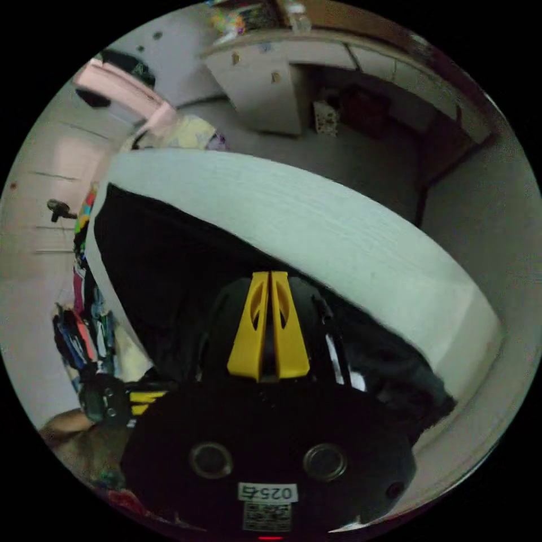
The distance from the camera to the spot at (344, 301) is 146 millimeters.
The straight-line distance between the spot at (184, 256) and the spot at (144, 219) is 111 millimeters.
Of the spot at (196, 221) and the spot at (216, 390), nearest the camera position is the spot at (216, 390).
